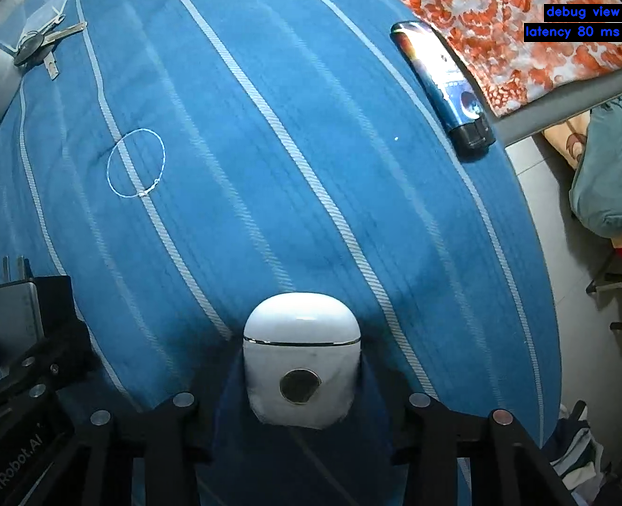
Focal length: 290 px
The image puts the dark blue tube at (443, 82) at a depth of 11.3cm.
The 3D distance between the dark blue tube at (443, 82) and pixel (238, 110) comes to 9.9cm.
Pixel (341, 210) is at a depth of 11.9cm.
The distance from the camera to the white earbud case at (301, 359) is 9.4cm.
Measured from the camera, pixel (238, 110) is 11.6cm away.
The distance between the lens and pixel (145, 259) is 11.3cm.
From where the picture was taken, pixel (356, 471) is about 11.9cm away.
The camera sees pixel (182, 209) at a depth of 11.4cm.
